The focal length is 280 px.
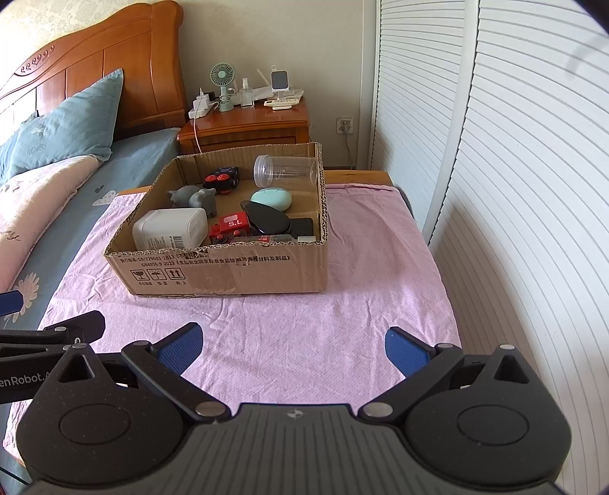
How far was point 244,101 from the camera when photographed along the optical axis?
1016mm

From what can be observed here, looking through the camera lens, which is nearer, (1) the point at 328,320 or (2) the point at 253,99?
(1) the point at 328,320

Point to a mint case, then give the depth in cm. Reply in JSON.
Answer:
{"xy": [271, 199], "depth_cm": 37.4}

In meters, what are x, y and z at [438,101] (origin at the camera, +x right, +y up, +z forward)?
(0.376, 0.415, 0.583)

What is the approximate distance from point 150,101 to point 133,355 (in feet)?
4.021

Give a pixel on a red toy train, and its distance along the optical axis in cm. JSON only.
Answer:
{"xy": [230, 227], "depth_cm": 33.0}

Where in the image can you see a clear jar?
[286,170]

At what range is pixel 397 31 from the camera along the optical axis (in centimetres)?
69.5

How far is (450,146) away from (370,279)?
0.426m

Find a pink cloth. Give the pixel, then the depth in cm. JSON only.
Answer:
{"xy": [297, 324], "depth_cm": 28.8}

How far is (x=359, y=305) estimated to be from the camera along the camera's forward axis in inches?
11.70

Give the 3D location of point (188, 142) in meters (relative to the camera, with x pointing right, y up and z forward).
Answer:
(-0.376, 0.420, 0.900)

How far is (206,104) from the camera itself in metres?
0.970

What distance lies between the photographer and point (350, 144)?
134.1 cm

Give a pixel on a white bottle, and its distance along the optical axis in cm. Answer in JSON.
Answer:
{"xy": [171, 230], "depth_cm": 30.8}

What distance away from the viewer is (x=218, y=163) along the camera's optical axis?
44.9cm

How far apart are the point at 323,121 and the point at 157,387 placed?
1391 millimetres

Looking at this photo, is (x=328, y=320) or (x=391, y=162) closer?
(x=328, y=320)

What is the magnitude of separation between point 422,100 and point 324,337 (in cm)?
76.2

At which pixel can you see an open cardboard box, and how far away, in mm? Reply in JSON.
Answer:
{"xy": [228, 272], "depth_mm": 284}

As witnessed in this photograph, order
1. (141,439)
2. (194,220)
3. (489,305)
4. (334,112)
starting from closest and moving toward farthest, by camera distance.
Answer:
(141,439) < (194,220) < (489,305) < (334,112)

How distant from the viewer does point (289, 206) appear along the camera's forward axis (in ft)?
1.306

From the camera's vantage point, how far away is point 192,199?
367 millimetres
